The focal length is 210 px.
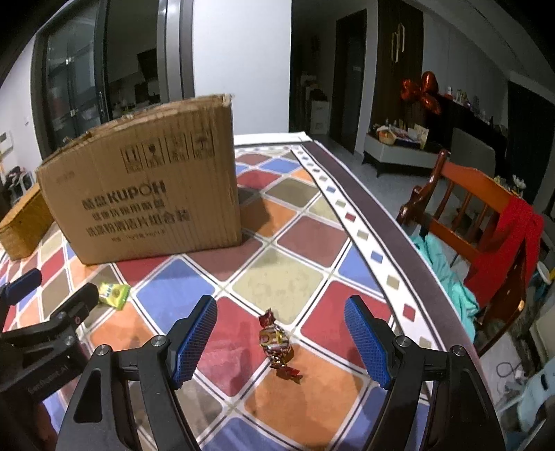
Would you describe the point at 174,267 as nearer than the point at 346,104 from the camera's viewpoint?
Yes

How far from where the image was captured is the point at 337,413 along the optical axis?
0.362 feet

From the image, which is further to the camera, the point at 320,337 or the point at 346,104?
the point at 346,104

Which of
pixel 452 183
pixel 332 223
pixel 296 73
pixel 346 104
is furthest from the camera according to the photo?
pixel 296 73

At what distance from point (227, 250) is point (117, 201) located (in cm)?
13.1

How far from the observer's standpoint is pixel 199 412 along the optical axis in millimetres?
108

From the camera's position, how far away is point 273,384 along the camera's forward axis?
5.10 inches

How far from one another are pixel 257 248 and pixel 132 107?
4028 millimetres

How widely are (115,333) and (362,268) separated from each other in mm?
260

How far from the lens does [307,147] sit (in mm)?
499

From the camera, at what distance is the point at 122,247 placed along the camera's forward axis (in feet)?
0.643

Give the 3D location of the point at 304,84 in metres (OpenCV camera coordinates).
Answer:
(0.418, -2.687, 2.991)

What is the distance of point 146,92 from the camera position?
95.11 inches

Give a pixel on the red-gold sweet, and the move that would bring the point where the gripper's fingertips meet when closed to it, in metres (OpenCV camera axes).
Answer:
(278, 343), offset (-0.003, 0.037, 0.009)

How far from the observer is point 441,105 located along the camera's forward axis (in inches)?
64.53

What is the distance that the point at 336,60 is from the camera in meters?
2.297

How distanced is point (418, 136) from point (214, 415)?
8.991 feet

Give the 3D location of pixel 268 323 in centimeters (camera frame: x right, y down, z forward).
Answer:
(-1.0, 6.7, 16.2)
